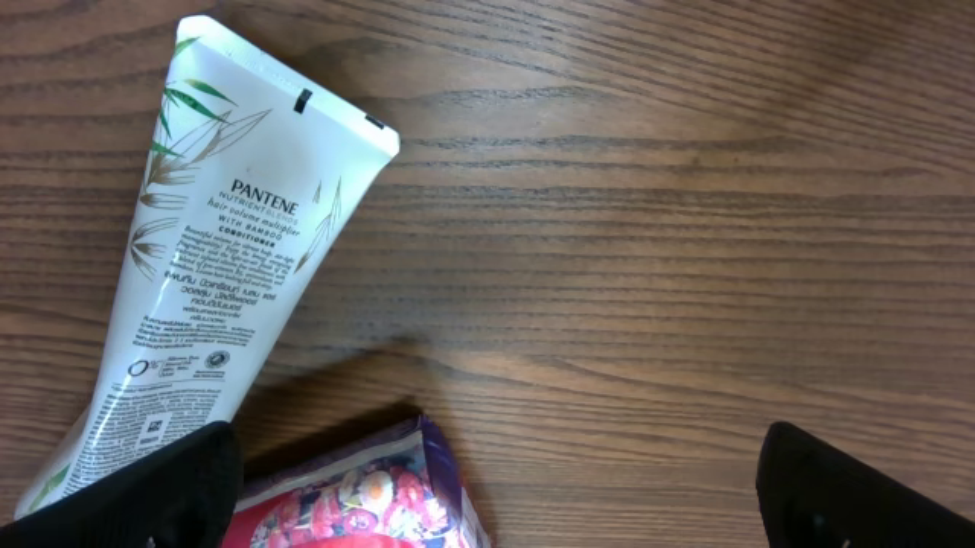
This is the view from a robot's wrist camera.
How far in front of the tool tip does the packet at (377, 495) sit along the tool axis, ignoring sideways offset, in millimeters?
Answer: 56
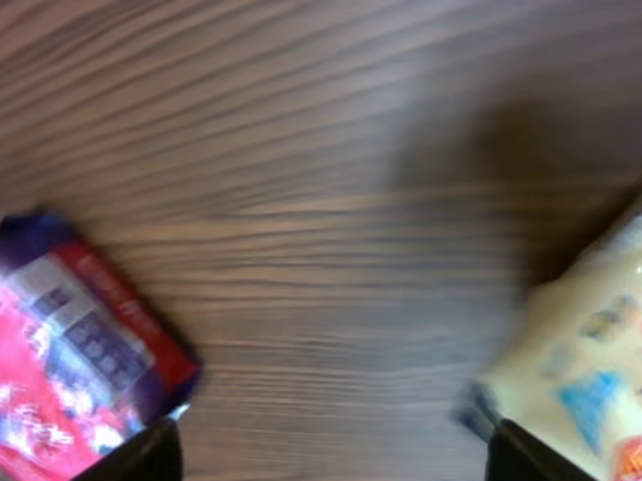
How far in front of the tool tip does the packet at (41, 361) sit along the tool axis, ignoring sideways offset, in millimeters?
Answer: 113
